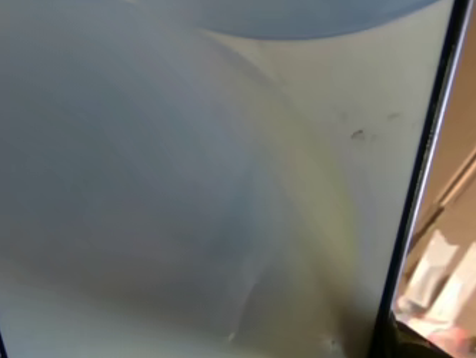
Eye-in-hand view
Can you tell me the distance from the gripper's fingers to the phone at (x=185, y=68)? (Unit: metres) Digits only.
0.057
